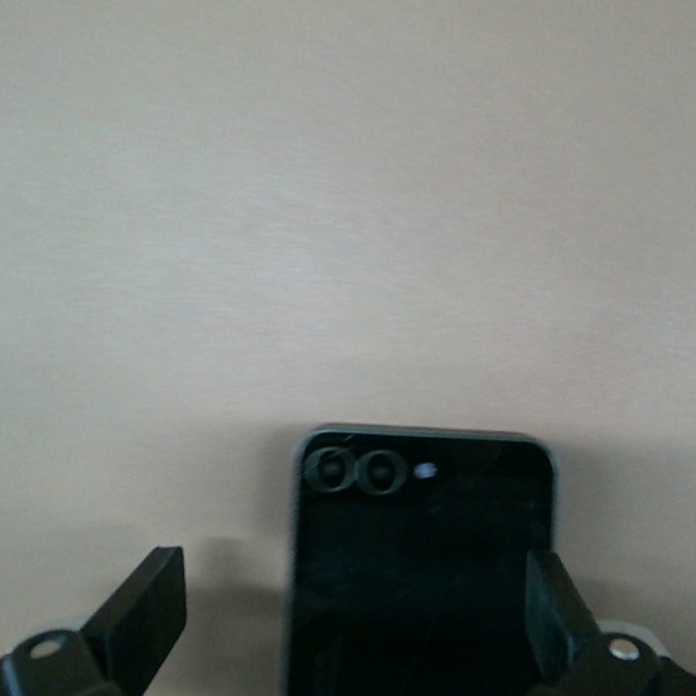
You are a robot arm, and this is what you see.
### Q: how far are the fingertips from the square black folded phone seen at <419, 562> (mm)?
23 mm

